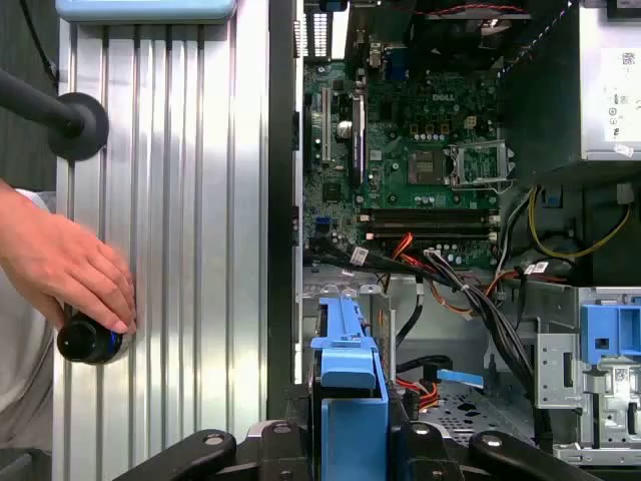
Q: Relative to the camera, is the spot at pixel (111, 86) nearer than the spot at pixel (396, 38)? Answer yes or no.
A: No
Q: How far does the camera sit from the black knob at (88, 341) (inches)? Round it. Just the number.
A: 17
Q: distance camera the spot at pixel (616, 223)
[inches] Round it. Just the number.
A: 16
